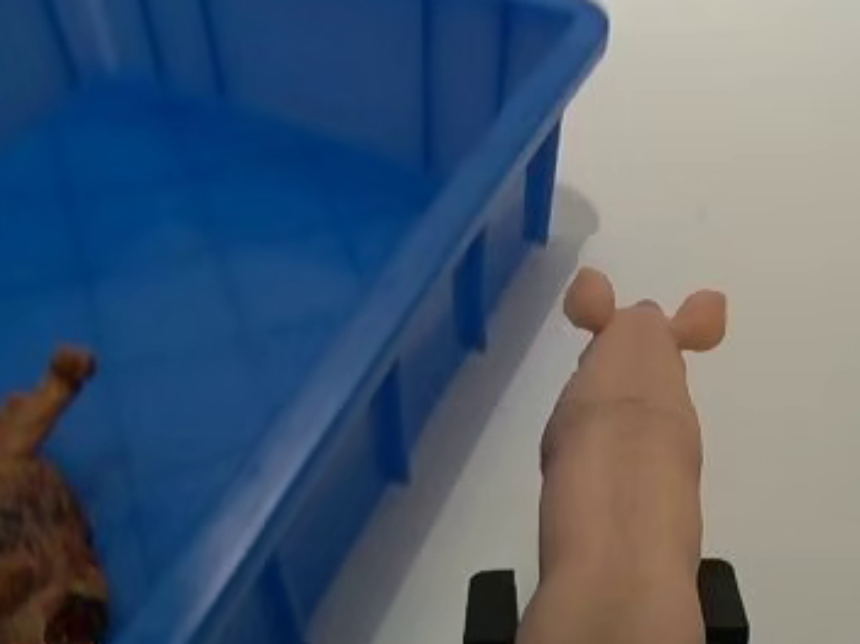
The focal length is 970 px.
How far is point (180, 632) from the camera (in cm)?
13.9
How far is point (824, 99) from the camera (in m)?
0.374
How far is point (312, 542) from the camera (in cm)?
19.9
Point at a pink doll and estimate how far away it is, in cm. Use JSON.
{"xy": [616, 476], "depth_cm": 16.4}
